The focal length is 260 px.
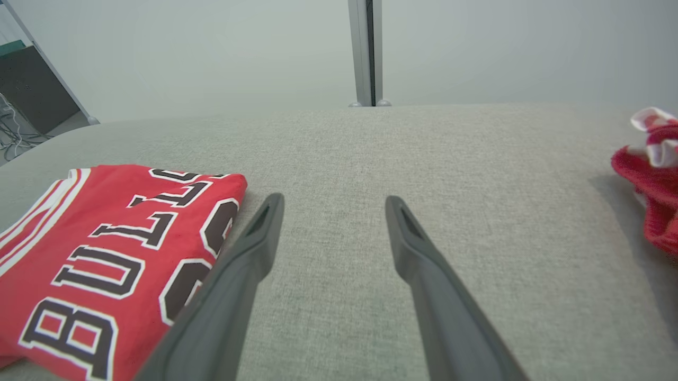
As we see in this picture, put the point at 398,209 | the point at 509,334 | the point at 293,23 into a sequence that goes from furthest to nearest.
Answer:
the point at 293,23, the point at 509,334, the point at 398,209

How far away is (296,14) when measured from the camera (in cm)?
55.1

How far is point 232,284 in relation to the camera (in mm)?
68

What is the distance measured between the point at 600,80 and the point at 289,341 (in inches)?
28.84

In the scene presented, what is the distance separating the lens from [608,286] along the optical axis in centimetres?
13.7

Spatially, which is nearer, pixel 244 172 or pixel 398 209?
pixel 398 209

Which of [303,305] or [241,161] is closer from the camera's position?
[303,305]

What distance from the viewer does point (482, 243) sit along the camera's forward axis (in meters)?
0.17

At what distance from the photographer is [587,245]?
15.6cm

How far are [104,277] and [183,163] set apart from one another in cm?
17.9

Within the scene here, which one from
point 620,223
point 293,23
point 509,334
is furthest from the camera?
point 293,23

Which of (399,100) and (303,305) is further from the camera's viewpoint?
(399,100)

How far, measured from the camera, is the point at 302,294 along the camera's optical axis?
6.14 inches

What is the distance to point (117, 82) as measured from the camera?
0.75 meters

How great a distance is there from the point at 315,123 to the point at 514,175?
0.740 feet

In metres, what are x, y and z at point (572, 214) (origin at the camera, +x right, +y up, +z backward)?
(0.164, -0.018, -0.175)

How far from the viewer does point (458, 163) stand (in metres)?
0.23

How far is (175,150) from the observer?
326 millimetres

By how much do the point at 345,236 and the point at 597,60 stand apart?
653 millimetres

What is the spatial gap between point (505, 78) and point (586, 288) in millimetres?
548

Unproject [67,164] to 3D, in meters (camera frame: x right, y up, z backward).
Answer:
(-0.374, 0.032, -0.347)

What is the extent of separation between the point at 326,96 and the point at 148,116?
1.936 feet

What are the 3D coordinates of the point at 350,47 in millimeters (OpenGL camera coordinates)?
(31, 310, -571)
